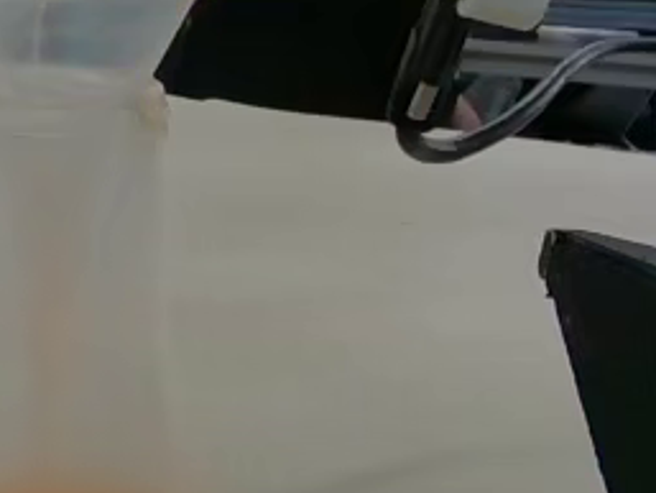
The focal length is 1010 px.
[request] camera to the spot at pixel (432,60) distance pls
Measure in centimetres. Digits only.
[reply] 18.8
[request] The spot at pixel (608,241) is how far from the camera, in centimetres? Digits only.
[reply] 10.0
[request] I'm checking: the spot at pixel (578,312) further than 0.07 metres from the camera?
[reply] Yes
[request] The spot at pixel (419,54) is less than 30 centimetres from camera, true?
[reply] Yes
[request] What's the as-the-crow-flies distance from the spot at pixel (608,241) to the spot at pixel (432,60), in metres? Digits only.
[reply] 0.094
